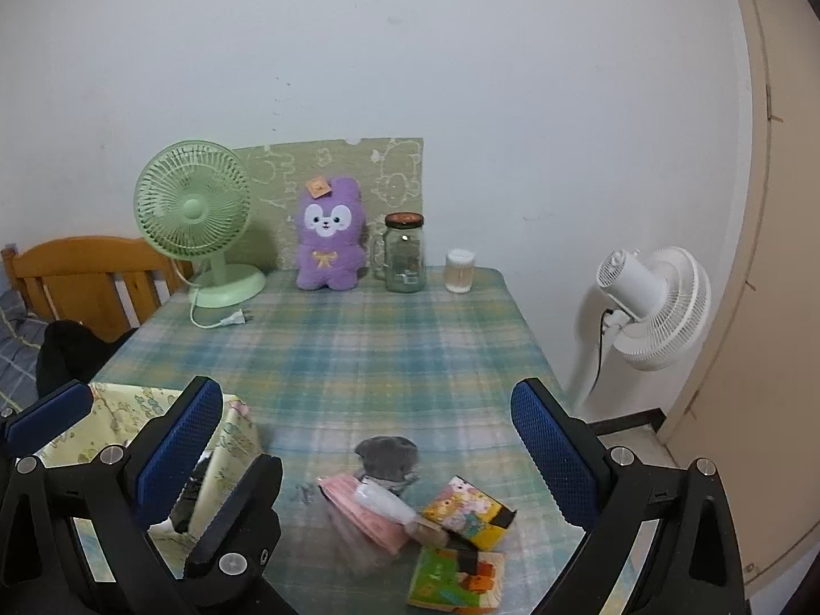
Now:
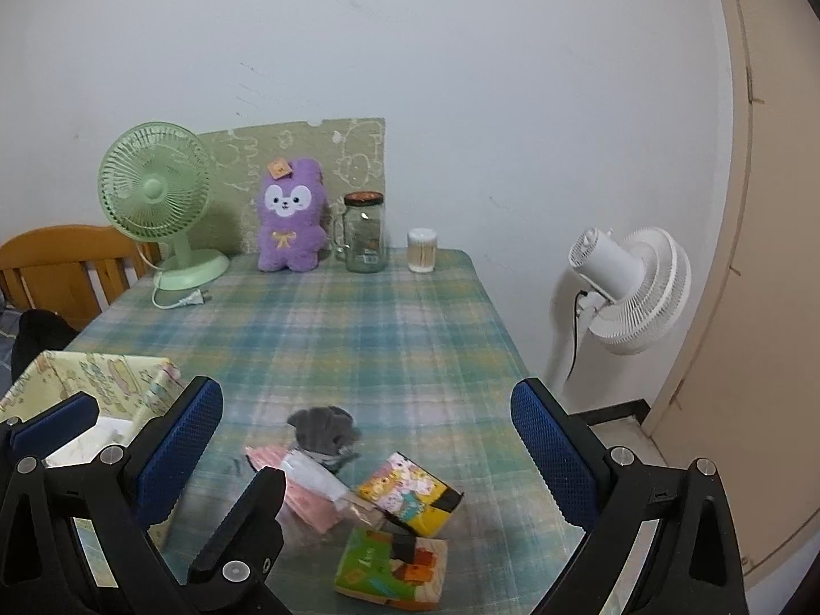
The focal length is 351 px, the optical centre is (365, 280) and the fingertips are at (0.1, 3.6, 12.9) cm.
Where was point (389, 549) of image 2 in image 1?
[455, 564]
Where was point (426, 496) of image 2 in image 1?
[485, 514]
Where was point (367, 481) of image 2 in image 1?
[430, 503]
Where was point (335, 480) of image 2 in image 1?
[404, 505]
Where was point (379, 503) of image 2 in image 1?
[444, 523]
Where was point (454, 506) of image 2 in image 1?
[508, 523]
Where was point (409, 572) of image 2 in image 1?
[473, 583]
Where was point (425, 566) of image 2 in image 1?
[487, 576]
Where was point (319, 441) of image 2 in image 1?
[388, 469]
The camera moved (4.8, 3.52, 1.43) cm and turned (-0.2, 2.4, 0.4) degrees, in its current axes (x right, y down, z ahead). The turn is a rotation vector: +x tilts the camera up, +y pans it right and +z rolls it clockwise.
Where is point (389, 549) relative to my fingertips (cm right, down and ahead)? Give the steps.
Match in image 1: (455, 564)
Lens distortion: too large to triangulate
Depth by eye ≈ 19.2 cm
Right of the camera ≈ 1.6 cm
Down from the camera ≈ 18.9 cm
Offset = (right, down, depth) - fingertips = (1.6, 18.9, 19.2) - (0.1, 3.6, 12.9) = (1.5, 15.3, 6.3) cm
Would the fingertips close on that exact spot? no
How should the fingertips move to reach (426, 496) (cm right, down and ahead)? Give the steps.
Match in image 1: (485, 514)
Lens distortion: too large to triangulate
Depth by eye ≈ 23.3 cm
Right of the camera ≈ 4.8 cm
Down from the camera ≈ 16.8 cm
Offset = (right, down, depth) - fingertips = (4.8, 16.8, 23.3) - (0.1, 3.6, 12.9) = (4.7, 13.2, 10.4) cm
Would the fingertips close on that exact spot? no
